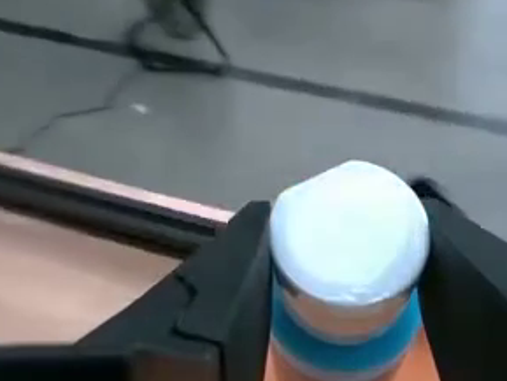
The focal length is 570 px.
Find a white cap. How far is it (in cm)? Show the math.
Position in the image: (348, 222)
Opposite edges: (280, 269), (421, 206)
Size in the image = √((421 − 280)² + (269 − 206)²) = 154 px
Real size ≈ 2.6 cm
Distance = focal length × real size / size in the image = 570 × 2.6 / 154 = 9.6 cm
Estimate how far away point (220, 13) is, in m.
2.293
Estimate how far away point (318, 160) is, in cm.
165.4
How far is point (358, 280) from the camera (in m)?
0.089
